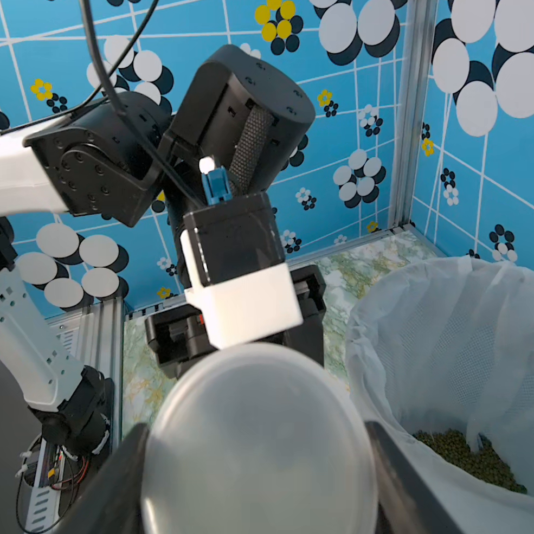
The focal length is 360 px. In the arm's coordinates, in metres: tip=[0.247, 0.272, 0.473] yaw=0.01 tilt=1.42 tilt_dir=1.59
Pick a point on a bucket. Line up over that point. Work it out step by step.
Bucket: pixel (520, 323)
Where the gripper would land: (246, 443)
Gap right in the image: about 0.272 m
Gap up in the image: about 0.219 m
Image right, in the arm's axes = (cos(yaw), sin(yaw)) = (cos(0.01), sin(0.01)) = (1.000, 0.010)
Image up, in the arm's axes = (-sin(yaw), cos(yaw)) = (-0.010, 1.000)
Move = gap right * image right + gap up * image up = 0.272 * (1.000, 0.010) + 0.219 * (-0.010, 1.000) = (0.270, 0.222) m
Target = tip + move = (0.247, 0.272) + (0.270, 0.222) = (0.517, 0.494) m
Length of the move = sqrt(0.270^2 + 0.222^2) = 0.350 m
Lined up to begin with (within 0.02 m)? 0.350 >= 0.02, so no
